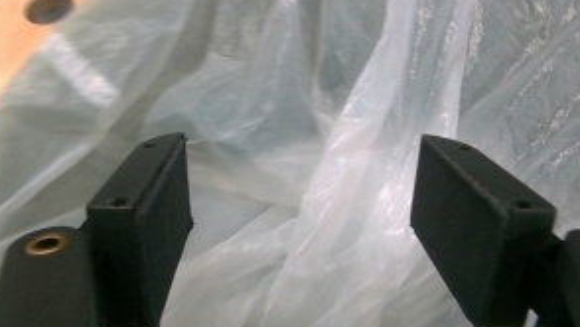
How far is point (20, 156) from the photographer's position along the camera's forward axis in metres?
0.12

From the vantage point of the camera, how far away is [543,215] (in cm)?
7.4

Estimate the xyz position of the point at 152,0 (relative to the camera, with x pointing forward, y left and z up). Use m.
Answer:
(0.153, 0.049, 0.058)

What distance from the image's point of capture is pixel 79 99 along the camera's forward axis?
0.452ft

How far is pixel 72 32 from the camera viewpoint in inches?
5.45

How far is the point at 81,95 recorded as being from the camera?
138 millimetres

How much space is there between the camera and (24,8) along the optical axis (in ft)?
1.41

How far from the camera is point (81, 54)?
0.14 meters

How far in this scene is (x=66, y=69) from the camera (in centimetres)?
13.5

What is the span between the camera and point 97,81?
0.14 m
